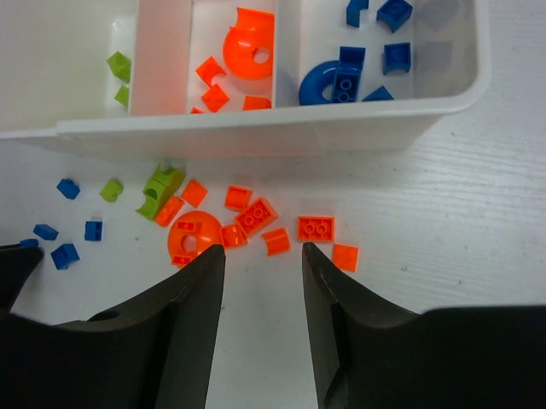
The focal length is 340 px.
If you slide a card upward over the picture from the bottom, which of the blue lego seen at (397, 54) or the small orange lego seen at (194, 193) disappears sooner?

the small orange lego

To crop this photo so the small orange lego seen at (194, 193) is cut out but the blue lego seen at (397, 54) stays in, which side should be trimmed: right or left?

left

If this shot were printed on clear film and looked at from the back, would the blue lego seen at (397, 54) appear on the left or right of the small lime green lego seen at (113, 189)?

left

Which side edge of the image is the small lime green lego seen at (113, 189) not close to, right or left?

right

If the gripper visits the small orange lego seen at (194, 193) and then comes home, is the homeward part of the trip rightward as seen from the wrist camera?

yes

